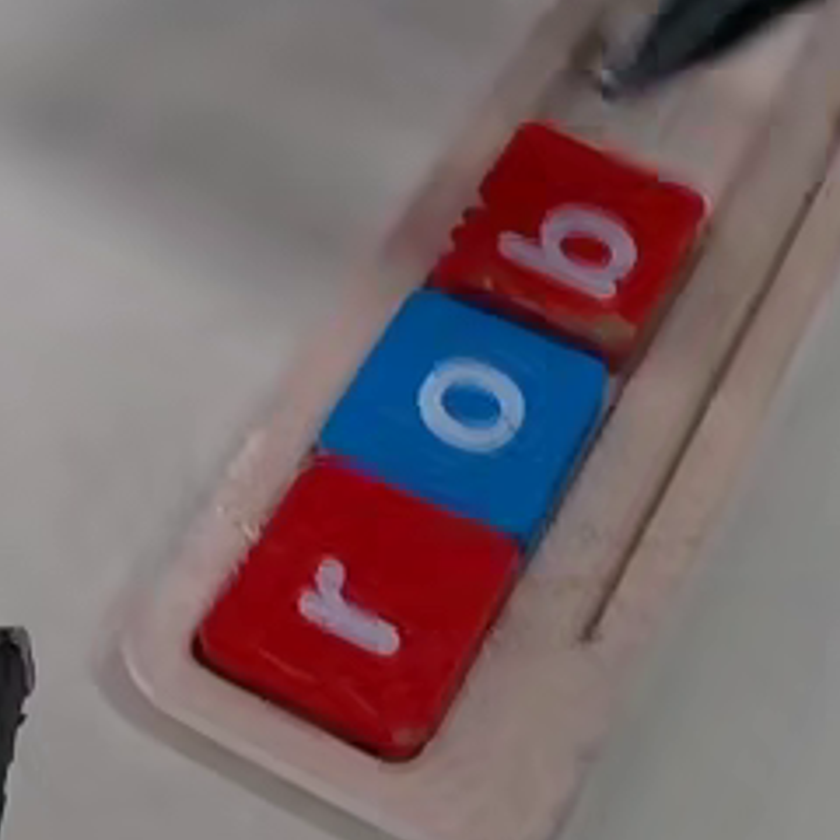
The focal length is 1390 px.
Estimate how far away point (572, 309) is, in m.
0.186
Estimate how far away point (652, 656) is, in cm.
17.5
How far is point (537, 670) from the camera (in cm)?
16.9
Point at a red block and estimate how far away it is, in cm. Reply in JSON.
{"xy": [365, 593], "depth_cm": 16.6}
